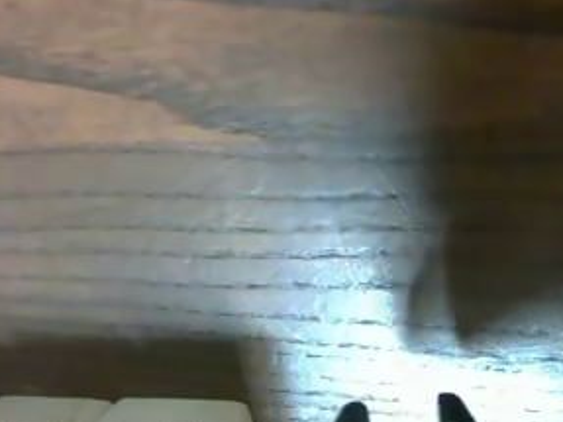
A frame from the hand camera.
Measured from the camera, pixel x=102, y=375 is 14 centimetres away.
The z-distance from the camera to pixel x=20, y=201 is 13 centimetres.
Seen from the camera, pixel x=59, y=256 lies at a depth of 13 centimetres.
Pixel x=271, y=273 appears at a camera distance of 11 centimetres.
